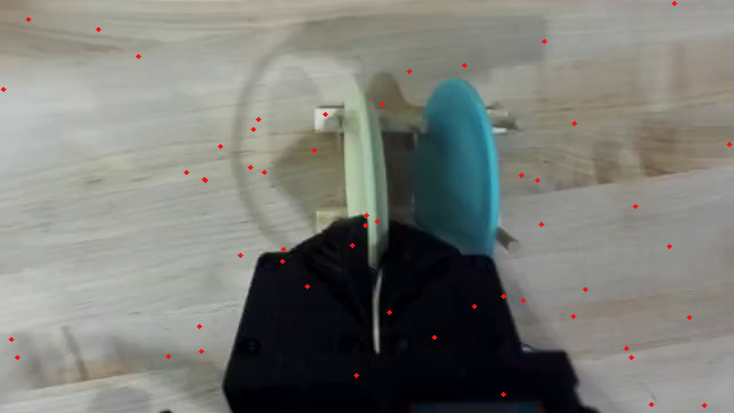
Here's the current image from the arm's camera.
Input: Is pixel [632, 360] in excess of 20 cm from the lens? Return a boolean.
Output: True
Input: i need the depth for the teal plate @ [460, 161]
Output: 21.5 cm.
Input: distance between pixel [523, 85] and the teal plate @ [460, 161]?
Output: 10.9 cm.
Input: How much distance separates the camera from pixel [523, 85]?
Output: 28.6 cm.
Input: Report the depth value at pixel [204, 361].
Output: 31.4 cm.
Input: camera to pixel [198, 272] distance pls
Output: 30.1 cm.
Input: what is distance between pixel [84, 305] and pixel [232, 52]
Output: 21.1 cm.
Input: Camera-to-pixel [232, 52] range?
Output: 27.6 cm.
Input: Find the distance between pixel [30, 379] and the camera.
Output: 31.1 cm.
